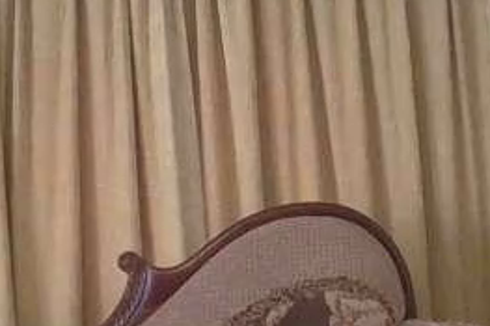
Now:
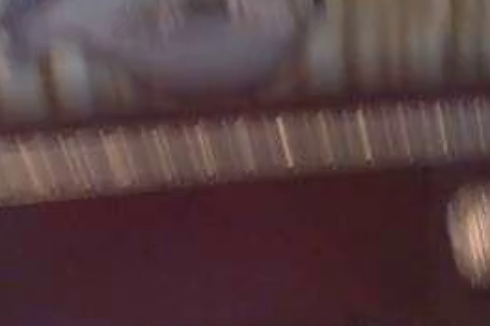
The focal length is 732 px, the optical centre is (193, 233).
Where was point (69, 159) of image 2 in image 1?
out of view
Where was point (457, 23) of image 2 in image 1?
out of view
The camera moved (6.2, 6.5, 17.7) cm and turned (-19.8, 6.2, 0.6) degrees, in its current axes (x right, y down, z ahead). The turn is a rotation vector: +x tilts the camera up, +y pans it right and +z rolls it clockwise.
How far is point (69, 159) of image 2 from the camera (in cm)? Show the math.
In image 1: out of view, so can't triangulate
Depth ~ 39.4 cm
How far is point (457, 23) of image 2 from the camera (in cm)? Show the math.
In image 1: out of view, so can't triangulate
Depth ~ 252.2 cm
